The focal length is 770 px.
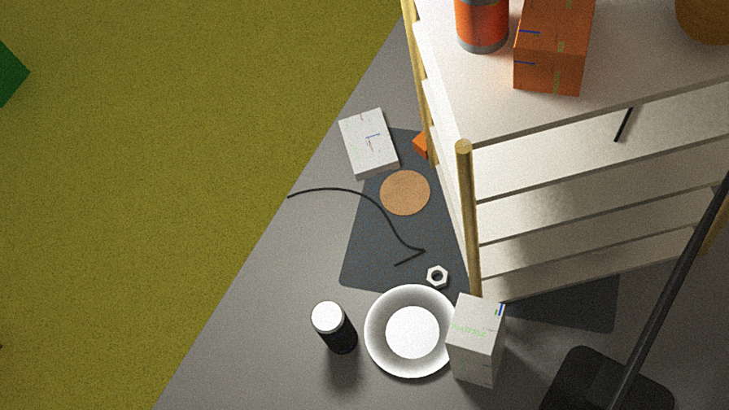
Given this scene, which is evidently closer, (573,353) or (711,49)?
(711,49)

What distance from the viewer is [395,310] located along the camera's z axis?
127.6 cm

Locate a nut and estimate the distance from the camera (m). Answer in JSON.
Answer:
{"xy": [434, 271], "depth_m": 1.287}

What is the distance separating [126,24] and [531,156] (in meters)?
2.187

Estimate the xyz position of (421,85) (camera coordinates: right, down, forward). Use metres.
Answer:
(0.084, -0.179, 1.144)

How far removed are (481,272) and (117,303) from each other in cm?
145.9

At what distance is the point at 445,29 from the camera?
842mm

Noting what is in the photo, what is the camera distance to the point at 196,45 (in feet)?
8.666

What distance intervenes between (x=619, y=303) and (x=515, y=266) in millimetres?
221

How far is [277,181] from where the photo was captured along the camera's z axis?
7.729 ft

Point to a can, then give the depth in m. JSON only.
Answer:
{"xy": [333, 327], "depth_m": 1.146}

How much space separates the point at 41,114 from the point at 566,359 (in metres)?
2.086

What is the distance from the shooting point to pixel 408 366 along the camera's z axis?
1.226 meters

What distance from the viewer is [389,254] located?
1.327m

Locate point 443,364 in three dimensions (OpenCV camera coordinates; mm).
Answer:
(126, 253, 1213)

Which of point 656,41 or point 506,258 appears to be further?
point 506,258

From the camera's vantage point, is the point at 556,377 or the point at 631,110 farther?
the point at 556,377

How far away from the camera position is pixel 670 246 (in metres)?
1.239

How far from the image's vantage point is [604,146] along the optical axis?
89.6 centimetres

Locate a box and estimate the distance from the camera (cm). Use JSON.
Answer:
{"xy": [368, 144], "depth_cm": 139.3}
